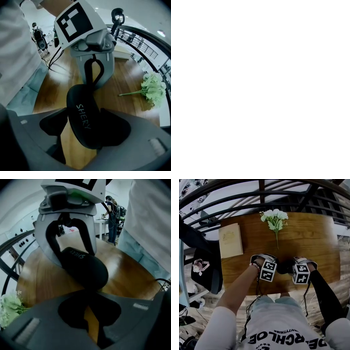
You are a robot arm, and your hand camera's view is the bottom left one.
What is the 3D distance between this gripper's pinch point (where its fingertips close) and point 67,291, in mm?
60

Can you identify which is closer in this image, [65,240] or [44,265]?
[44,265]

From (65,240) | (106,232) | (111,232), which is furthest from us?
(106,232)

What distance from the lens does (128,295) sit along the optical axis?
8.3 centimetres

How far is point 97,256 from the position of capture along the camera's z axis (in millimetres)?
180

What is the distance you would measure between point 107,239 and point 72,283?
2.59 meters

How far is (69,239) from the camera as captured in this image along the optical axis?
0.34 metres

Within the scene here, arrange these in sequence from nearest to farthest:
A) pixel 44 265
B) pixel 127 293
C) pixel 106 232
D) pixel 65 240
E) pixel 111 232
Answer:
pixel 127 293 → pixel 44 265 → pixel 65 240 → pixel 111 232 → pixel 106 232

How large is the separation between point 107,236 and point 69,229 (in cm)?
195.8

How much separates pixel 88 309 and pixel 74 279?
0.275ft

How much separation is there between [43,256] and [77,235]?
297mm

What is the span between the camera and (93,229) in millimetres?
107

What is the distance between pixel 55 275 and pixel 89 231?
164mm

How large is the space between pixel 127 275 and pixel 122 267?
3.0 cm

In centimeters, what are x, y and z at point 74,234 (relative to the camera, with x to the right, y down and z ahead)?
(-10.1, -26.9, 40.9)

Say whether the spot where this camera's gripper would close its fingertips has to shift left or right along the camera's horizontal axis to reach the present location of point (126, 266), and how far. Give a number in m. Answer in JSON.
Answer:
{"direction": "right", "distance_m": 0.117}

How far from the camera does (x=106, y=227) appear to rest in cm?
221.5

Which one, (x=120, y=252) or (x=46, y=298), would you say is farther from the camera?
(x=120, y=252)

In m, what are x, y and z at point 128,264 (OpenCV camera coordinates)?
(0.141, 0.000, 0.136)

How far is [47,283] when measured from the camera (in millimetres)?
136

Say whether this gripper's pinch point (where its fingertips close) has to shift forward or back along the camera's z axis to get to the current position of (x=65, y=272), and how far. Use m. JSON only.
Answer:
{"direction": "forward", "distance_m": 0.047}

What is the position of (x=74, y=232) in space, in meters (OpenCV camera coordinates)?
(-0.115, -0.337, 0.469)

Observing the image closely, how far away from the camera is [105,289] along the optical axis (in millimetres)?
104

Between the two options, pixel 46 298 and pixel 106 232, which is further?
pixel 106 232

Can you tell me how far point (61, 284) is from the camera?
130mm

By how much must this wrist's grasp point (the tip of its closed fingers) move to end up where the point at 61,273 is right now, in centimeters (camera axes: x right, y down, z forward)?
(-8.9, -2.5, 4.7)

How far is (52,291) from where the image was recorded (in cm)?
11.9
